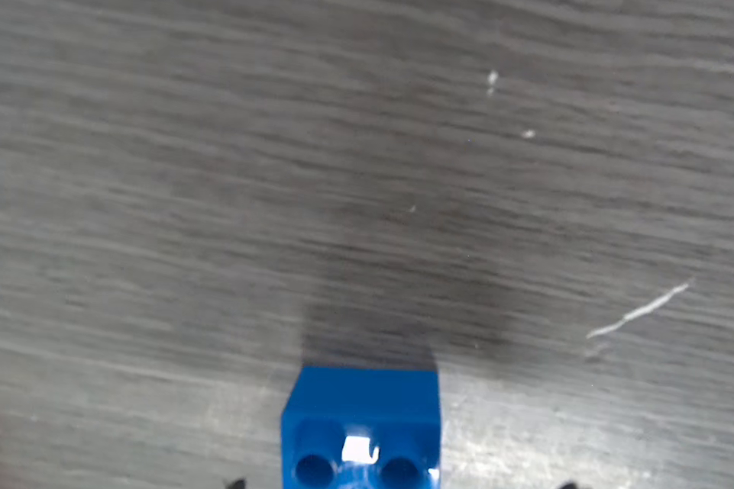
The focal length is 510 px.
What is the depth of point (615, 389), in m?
0.11
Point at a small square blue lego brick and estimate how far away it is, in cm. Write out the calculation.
Location: (359, 421)
Edge pixels: (283, 467), (439, 472)
Apparent span = √((439 − 283)² + (472 − 467)²) = 156 px
Actual span ≈ 2.9 cm
Depth = focal length × actual span ÷ apparent span = 510 × 2.9 ÷ 156 = 9.5 cm
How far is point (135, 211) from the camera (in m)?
0.11
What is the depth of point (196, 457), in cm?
12.2
